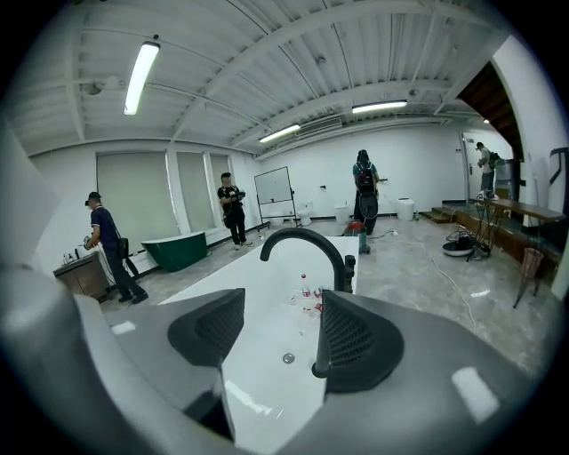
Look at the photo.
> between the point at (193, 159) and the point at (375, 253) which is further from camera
point at (193, 159)
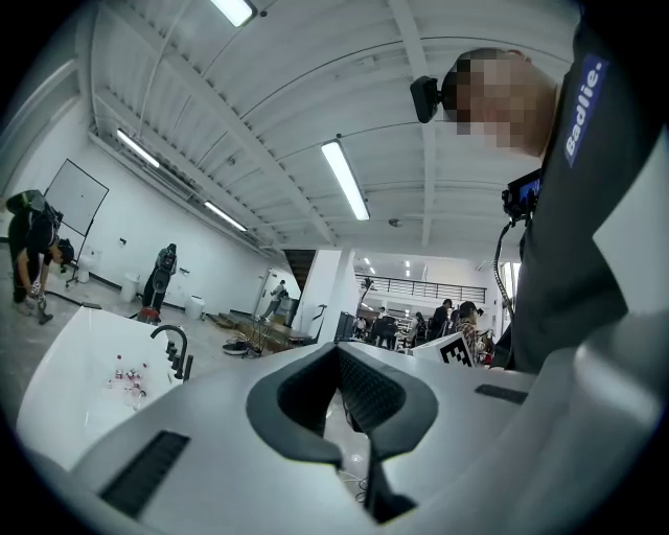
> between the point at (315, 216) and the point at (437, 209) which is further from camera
point at (315, 216)
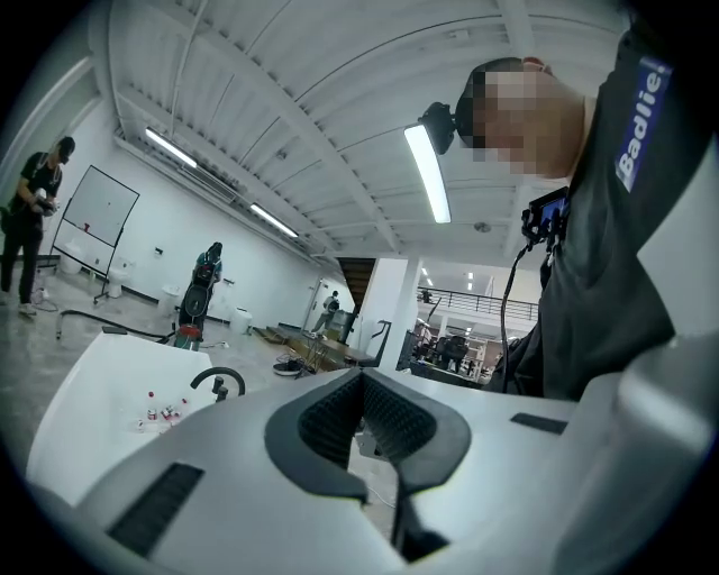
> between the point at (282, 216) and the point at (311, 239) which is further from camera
point at (311, 239)
